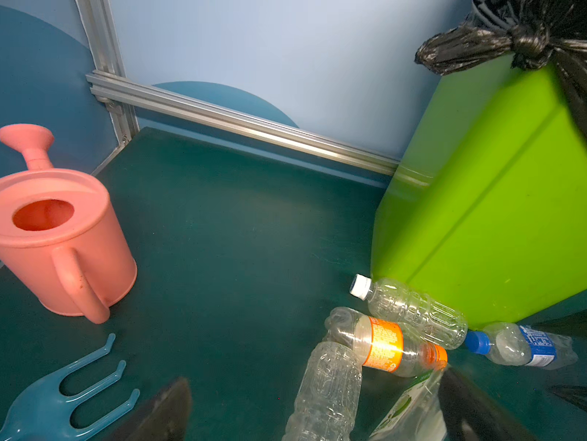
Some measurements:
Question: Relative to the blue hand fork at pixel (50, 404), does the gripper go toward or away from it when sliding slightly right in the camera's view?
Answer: away from

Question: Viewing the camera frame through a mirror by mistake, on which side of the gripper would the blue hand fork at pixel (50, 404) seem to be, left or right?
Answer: right

